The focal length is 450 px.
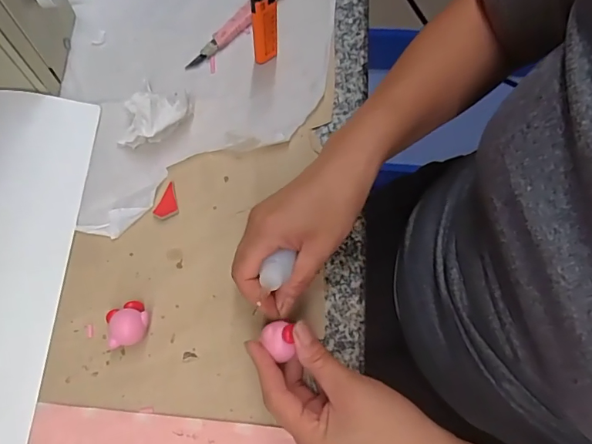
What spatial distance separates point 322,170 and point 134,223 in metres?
0.18

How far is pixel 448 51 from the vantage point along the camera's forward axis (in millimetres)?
371

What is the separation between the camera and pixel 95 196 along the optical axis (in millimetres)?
400

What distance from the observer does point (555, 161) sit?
0.27m

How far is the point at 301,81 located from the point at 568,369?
1.062ft

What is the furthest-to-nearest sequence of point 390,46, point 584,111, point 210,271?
point 390,46 > point 210,271 > point 584,111

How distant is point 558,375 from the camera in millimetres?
263

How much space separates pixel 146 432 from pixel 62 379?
8.2 cm

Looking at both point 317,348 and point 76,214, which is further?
point 76,214

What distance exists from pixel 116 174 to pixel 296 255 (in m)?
0.20

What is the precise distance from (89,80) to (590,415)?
476 millimetres

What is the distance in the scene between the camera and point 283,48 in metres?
0.46

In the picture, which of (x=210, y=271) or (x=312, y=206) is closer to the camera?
(x=312, y=206)

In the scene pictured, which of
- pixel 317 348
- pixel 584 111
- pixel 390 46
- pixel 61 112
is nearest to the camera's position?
pixel 584 111

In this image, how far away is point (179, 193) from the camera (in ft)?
1.32

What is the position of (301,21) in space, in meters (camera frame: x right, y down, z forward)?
(0.004, -0.203, 0.474)

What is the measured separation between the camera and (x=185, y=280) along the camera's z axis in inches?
14.85

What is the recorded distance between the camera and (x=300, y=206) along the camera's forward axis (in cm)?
32.0

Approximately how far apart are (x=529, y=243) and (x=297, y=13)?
1.088 ft

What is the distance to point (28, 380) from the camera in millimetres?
341

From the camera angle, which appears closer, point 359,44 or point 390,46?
point 359,44

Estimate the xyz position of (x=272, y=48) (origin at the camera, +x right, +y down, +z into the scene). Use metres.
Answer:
(-0.025, -0.167, 0.445)

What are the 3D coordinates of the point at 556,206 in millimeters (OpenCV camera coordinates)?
(144, -8, 268)
